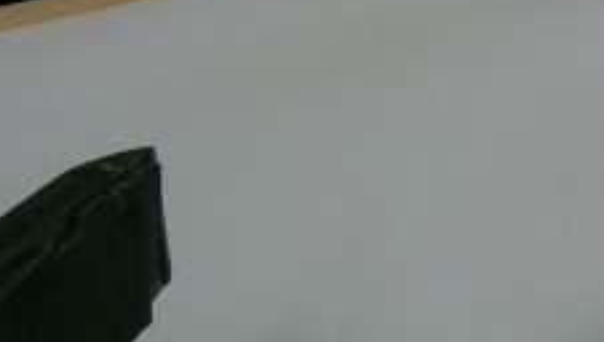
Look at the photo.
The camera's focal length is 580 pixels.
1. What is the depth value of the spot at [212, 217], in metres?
Looks like 0.238 metres.
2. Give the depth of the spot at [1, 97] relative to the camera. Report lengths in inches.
Around 12.7 inches.
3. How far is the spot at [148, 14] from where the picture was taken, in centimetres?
Approximately 39.2 centimetres.
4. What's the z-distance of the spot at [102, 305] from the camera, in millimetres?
78 millimetres or so.
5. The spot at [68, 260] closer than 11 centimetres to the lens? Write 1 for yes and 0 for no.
1
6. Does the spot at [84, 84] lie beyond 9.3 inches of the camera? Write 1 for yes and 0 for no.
1
